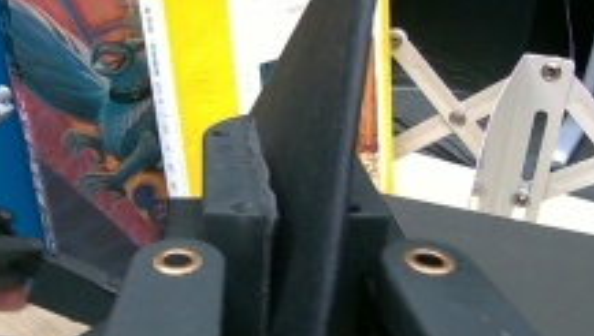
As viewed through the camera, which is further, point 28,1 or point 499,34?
point 499,34

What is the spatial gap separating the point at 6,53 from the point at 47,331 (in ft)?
0.553

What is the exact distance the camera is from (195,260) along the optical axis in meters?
0.075

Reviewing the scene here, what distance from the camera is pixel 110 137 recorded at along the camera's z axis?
31.4 centimetres

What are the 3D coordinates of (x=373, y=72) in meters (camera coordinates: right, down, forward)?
(0.043, -0.056, 0.352)

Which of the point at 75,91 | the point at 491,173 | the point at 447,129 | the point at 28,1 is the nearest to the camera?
the point at 28,1

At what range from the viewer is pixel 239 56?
292 mm

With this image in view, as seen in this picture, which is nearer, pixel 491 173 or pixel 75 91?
pixel 75 91

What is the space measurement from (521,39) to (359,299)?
1.834 meters

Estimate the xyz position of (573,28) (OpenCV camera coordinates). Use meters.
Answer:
(0.852, -0.439, 1.951)

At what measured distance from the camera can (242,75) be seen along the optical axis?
0.296 meters

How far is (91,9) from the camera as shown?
10.86 inches

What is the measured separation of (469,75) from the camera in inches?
80.09

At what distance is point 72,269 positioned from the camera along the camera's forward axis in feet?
0.811

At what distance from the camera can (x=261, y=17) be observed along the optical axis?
0.965 ft

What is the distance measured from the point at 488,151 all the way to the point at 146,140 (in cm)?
18.0

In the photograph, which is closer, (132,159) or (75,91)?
(75,91)

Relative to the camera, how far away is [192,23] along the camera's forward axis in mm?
268

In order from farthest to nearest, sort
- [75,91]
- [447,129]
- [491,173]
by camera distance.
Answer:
[447,129] > [491,173] > [75,91]

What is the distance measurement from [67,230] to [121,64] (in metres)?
0.098

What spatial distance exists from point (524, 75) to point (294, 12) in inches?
4.94

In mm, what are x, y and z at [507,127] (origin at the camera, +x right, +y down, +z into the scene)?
(106, -22, 320)

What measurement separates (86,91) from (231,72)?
0.075 metres
